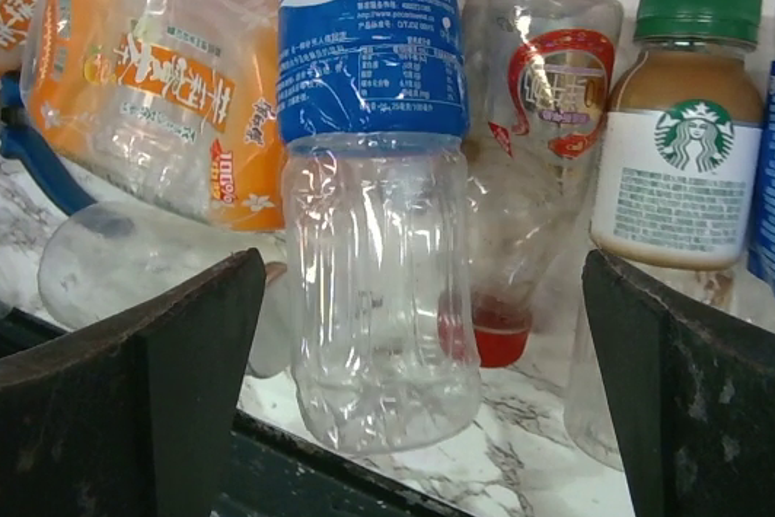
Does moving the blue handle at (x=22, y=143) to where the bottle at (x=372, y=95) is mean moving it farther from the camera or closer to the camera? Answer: closer
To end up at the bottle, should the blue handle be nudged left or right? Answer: right
